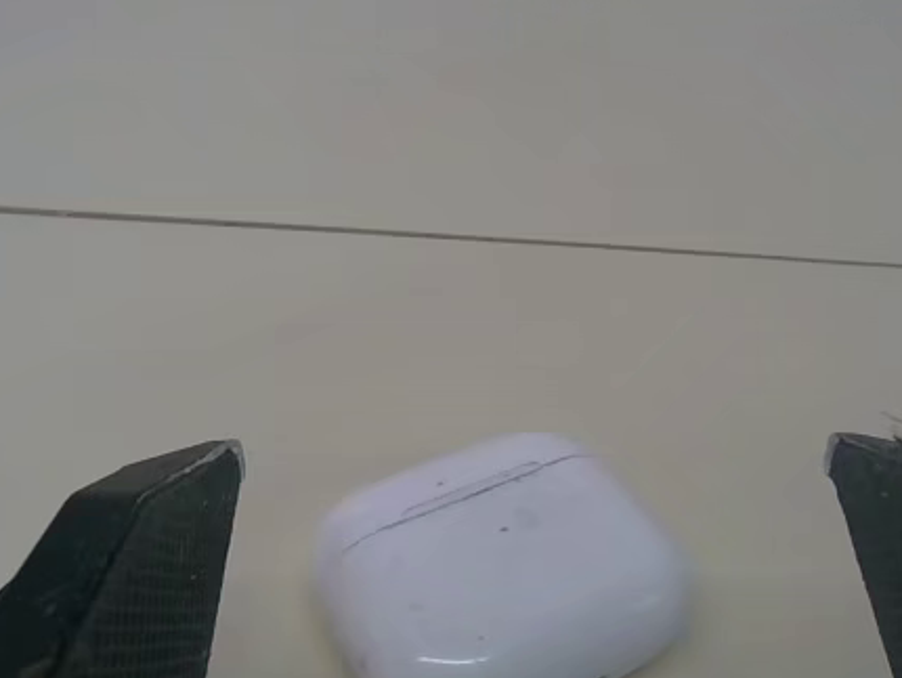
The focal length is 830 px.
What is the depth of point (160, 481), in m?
0.08
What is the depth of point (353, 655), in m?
0.13
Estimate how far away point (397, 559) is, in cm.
13.6
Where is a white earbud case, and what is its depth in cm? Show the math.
Position in the image: (502, 588)
Edges: (344, 660), (642, 510)
Size in pixels = sqrt((642 - 344)^2 + (660 - 510)^2) = 334 px
Actual size: about 5.8 cm
Distance from the camera = focal length * actual size / size in pixels = 830 * 5.8 / 334 = 14.4 cm
